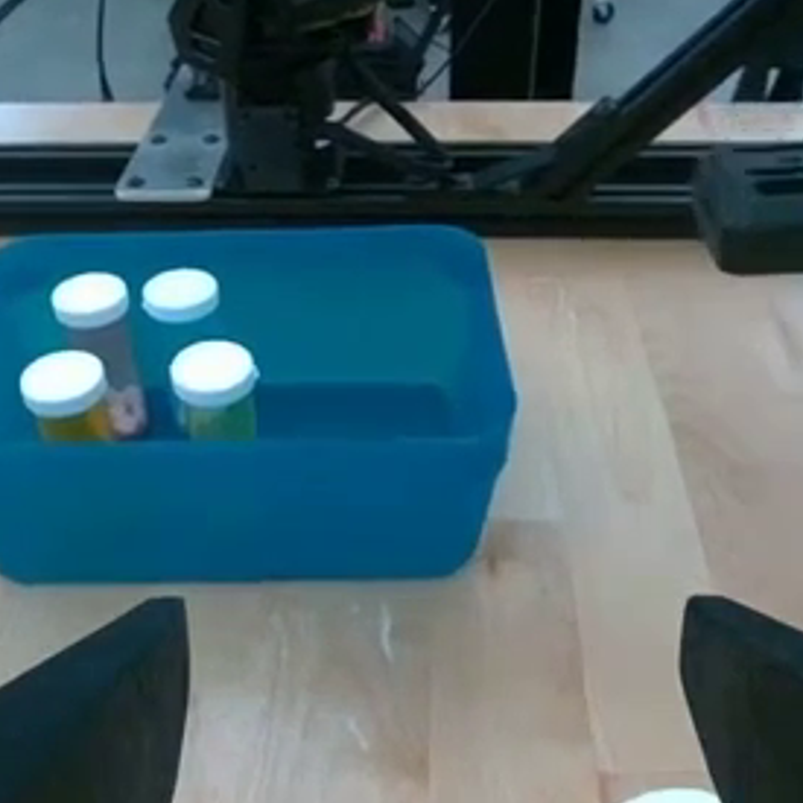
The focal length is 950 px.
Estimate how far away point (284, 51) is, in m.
0.441
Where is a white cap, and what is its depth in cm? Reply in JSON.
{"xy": [65, 378], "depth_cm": 29.7}
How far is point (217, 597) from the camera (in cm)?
31.2
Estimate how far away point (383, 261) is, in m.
0.357
